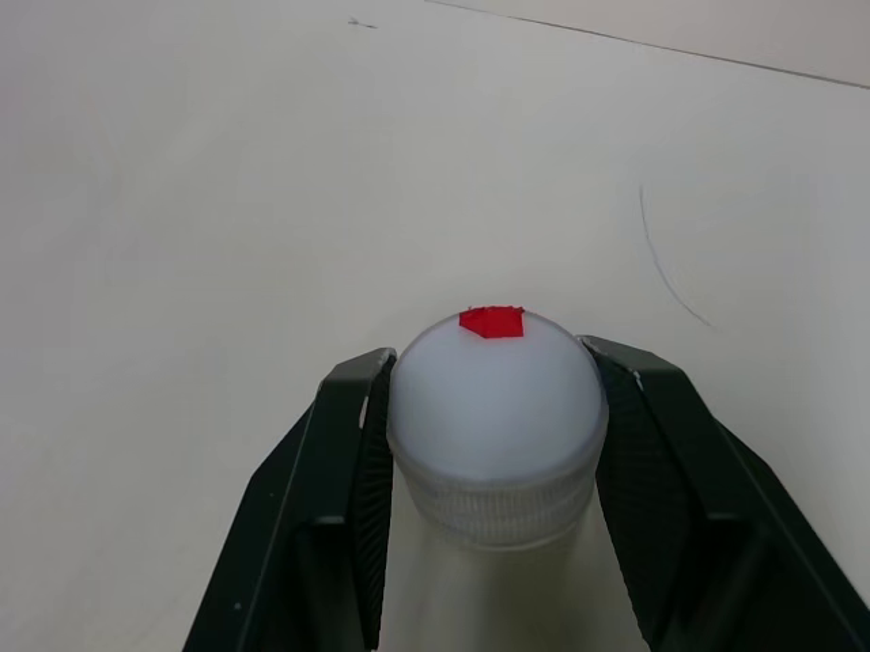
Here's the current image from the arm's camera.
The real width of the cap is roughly 3.3 centimetres.
